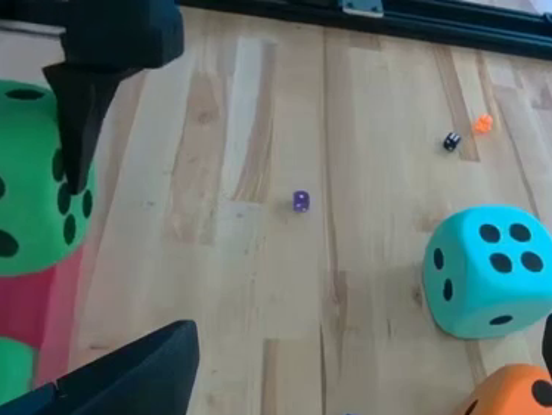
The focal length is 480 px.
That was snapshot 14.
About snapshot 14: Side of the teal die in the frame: right.
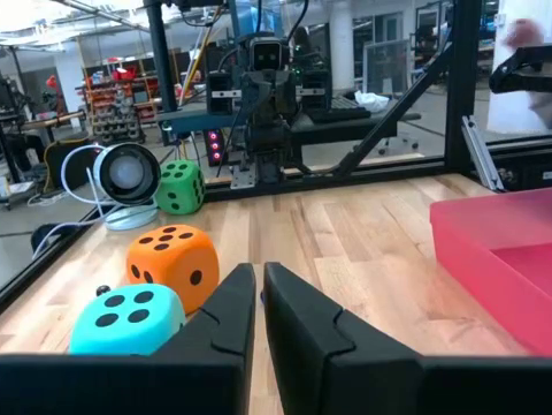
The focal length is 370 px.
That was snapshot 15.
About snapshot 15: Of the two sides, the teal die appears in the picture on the left.
